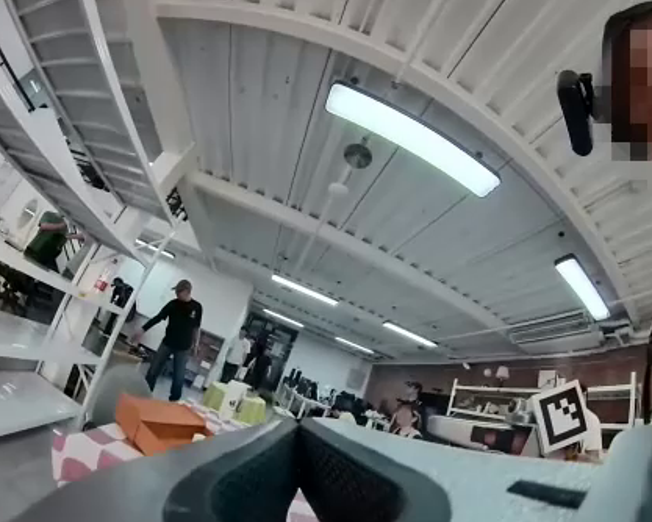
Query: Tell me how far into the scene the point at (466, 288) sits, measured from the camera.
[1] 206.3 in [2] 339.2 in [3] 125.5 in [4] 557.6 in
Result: 3
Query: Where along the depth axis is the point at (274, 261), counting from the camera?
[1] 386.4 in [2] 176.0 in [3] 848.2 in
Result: 2
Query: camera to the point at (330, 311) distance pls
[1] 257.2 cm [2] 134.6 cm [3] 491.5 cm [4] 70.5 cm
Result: 3
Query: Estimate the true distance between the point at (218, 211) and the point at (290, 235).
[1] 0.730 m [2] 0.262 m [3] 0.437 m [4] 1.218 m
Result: 4
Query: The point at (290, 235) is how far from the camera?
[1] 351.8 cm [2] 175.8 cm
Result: 1
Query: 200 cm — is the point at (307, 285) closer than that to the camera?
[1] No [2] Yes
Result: 1
